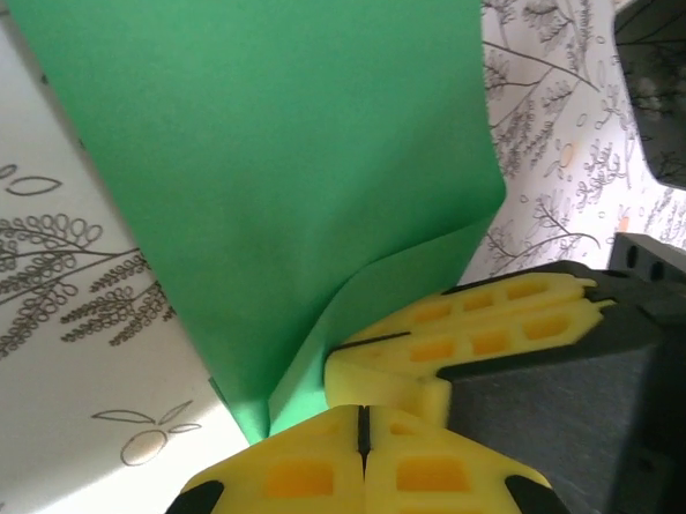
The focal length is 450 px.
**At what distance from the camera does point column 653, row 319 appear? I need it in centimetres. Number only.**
7.9

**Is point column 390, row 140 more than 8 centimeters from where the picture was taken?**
yes

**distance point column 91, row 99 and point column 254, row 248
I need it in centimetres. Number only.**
3.7

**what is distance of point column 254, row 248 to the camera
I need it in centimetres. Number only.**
9.0

